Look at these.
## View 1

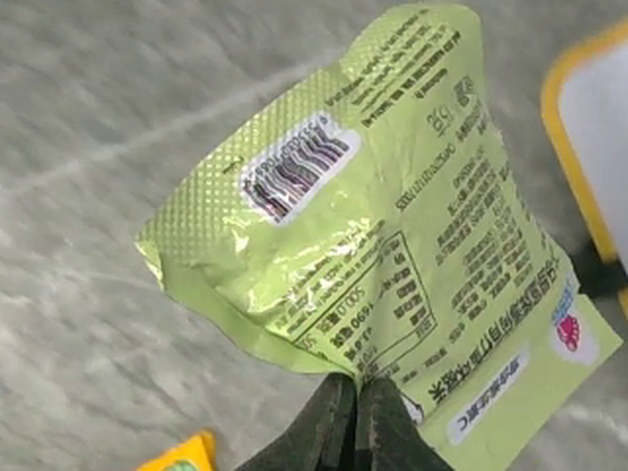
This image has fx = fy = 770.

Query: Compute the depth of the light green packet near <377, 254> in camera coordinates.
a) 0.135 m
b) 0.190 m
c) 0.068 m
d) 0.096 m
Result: a) 0.135 m
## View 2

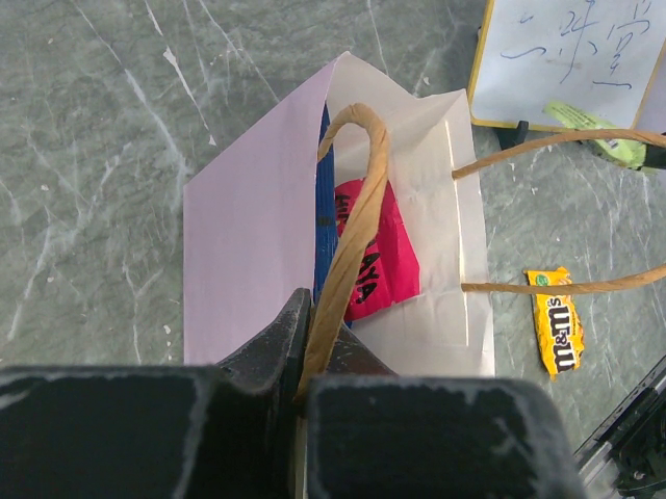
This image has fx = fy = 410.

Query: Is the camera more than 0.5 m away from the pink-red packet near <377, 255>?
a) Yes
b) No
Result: b) No
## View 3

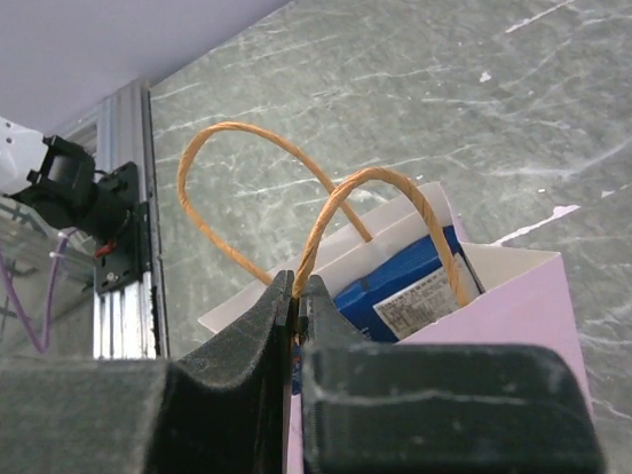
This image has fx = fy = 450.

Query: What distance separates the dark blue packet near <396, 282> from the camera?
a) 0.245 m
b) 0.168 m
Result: a) 0.245 m
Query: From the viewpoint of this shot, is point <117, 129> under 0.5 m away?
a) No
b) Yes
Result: a) No
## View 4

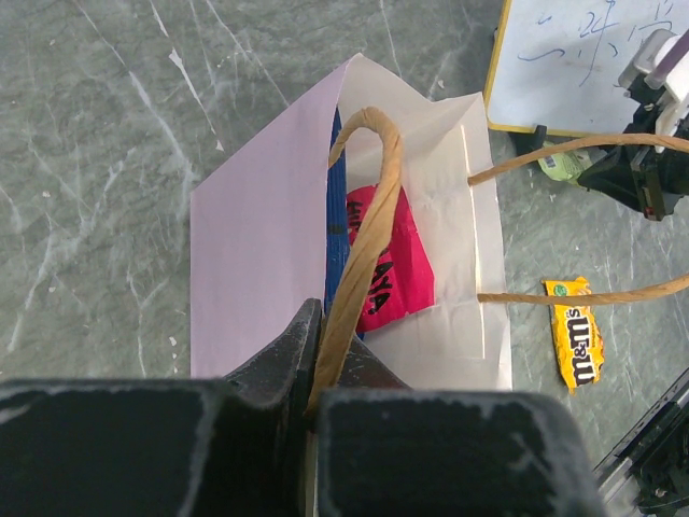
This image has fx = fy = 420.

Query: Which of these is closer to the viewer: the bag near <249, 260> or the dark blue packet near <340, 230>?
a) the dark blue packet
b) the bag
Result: a) the dark blue packet
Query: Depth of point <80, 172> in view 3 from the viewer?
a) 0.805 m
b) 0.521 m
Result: b) 0.521 m
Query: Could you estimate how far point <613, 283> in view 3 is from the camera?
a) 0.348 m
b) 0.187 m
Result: a) 0.348 m
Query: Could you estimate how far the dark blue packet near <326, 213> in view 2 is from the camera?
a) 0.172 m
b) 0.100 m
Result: a) 0.172 m
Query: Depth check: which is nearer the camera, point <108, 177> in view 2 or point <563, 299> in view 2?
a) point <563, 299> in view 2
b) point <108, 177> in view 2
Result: b) point <108, 177> in view 2
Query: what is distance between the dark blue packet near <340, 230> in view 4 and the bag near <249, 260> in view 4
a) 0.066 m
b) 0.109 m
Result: a) 0.066 m
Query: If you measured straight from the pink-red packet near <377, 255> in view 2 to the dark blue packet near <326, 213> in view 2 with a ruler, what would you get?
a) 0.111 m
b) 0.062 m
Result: b) 0.062 m
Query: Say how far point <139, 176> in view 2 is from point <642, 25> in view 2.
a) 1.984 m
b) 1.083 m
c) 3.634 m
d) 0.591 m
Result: d) 0.591 m
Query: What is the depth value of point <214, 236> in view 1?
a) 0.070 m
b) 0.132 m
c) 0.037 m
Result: b) 0.132 m
